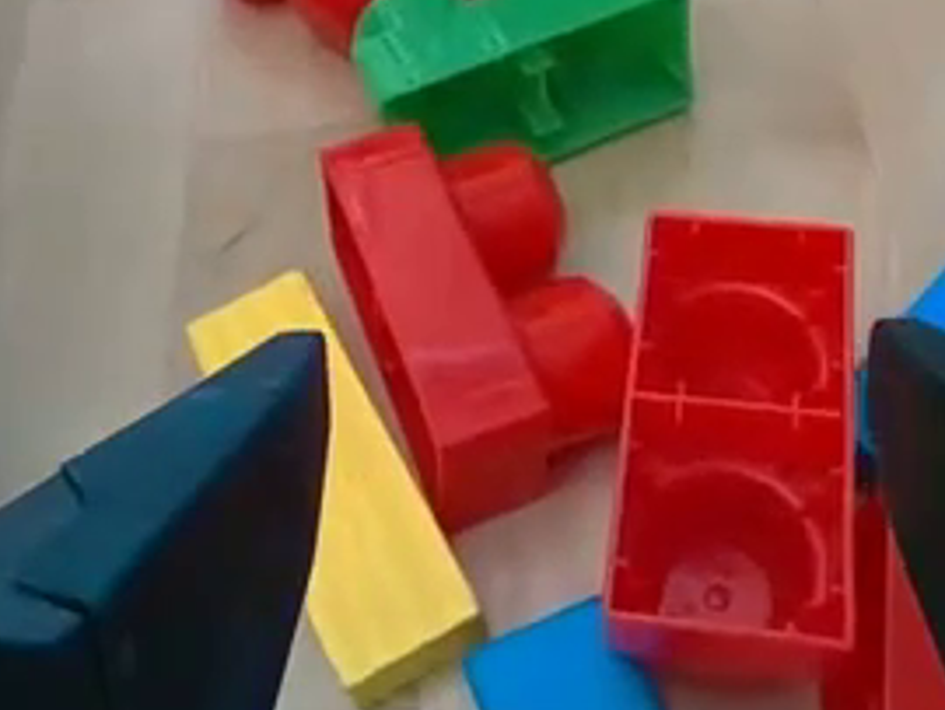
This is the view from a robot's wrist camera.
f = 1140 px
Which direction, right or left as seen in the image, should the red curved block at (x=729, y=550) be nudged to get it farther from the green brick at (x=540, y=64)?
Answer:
right
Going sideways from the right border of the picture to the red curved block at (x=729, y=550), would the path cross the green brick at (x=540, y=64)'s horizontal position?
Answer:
no
